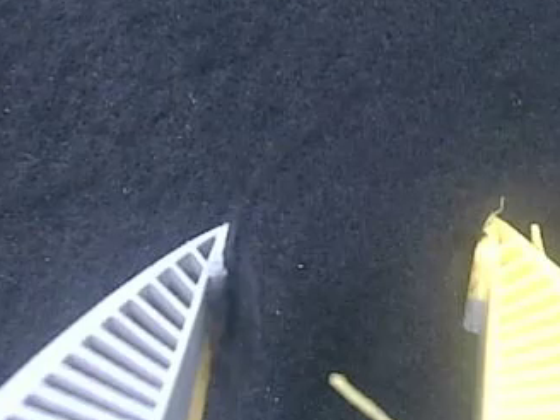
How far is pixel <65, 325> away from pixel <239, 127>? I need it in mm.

It's about 64 mm.

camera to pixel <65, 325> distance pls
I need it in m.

0.178 m.

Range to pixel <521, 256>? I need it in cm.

It's 12.3 cm away.

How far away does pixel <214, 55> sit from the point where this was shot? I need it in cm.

Its depth is about 20.7 cm.

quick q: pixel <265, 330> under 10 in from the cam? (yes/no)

yes

